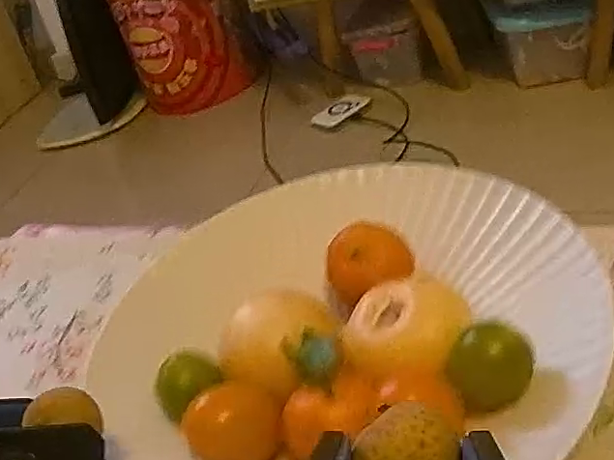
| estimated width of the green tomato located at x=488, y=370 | 1 inch |
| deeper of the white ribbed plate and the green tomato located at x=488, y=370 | the white ribbed plate |
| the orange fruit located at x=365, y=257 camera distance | 12 inches |
